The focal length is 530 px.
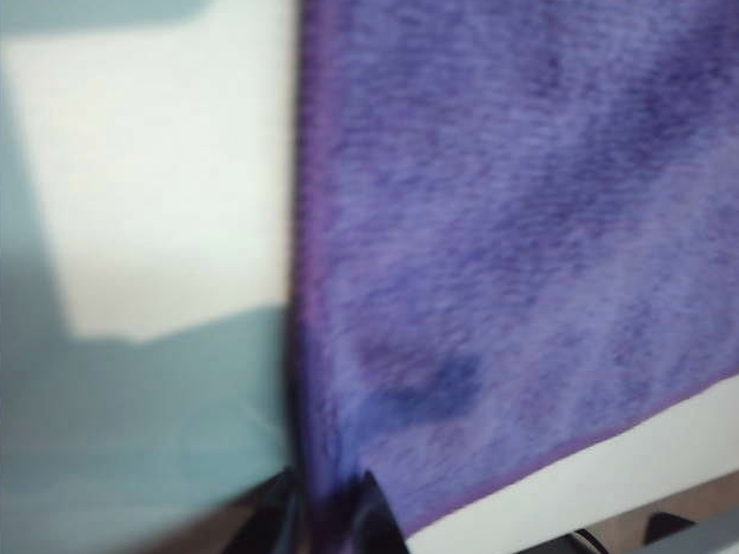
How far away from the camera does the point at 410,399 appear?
0.107 metres

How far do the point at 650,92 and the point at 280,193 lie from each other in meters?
0.079

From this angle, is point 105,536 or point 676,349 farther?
point 676,349

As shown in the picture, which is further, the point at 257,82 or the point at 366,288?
the point at 366,288

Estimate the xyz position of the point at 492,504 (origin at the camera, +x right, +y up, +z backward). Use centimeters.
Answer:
(3.2, -6.0, -14.1)

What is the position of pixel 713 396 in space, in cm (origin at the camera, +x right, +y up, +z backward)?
(11.8, -4.1, -18.1)

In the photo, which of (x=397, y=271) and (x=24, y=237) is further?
(x=397, y=271)

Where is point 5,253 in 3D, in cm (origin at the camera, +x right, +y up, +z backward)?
(-4.3, 0.3, -6.4)

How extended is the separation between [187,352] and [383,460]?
4.8 cm

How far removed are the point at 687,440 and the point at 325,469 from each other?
0.482 feet

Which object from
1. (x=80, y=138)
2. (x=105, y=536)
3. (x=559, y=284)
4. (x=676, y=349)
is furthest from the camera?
(x=676, y=349)

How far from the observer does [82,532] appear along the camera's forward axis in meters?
0.083

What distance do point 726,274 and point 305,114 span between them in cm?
13.2

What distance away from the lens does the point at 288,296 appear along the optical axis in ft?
0.283

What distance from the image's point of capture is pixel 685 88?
0.364 feet

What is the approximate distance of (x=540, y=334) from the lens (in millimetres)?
118

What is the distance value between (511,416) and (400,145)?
0.072m

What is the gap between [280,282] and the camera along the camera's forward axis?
3.33 inches

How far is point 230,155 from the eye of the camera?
73mm

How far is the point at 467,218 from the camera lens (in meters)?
0.097

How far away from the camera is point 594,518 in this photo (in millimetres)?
171

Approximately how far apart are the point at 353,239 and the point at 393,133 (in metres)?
0.018

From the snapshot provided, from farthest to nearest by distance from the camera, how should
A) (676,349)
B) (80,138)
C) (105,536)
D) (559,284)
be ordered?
(676,349)
(559,284)
(105,536)
(80,138)
